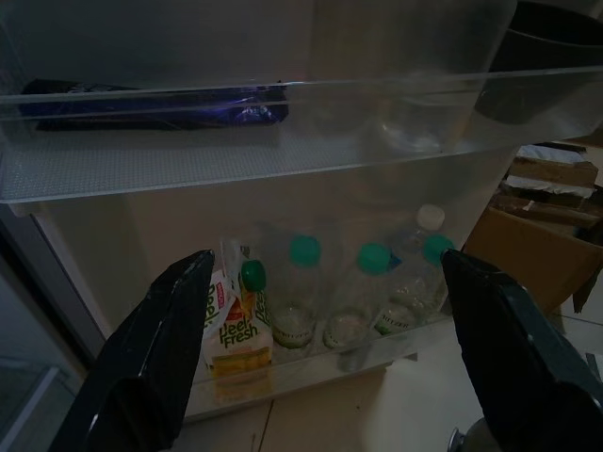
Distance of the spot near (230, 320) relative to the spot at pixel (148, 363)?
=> 29.0 cm
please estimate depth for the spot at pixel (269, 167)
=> 23.7 cm
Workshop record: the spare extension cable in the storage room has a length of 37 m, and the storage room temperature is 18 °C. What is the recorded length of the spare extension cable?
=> The recorded length of the spare extension cable is 37 m.
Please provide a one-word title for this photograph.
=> Refrigerator
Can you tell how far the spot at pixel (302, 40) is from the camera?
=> 29.7 cm
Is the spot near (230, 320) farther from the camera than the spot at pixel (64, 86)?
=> yep
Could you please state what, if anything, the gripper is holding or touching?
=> The gripper does not appear to be holding anything, as its two dark fingers are open.
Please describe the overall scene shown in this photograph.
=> The photograph shows a dimly lit view of what appears to be the inside of a refrigerator door, with transparent shelves. The upper shelf holds a shiny dark blue package, while the lower shelf holds several clear plastic bottles and a package with printed lettering. Two dark gripper fingers are visible in the foreground, and a cardboard box stands on the right.
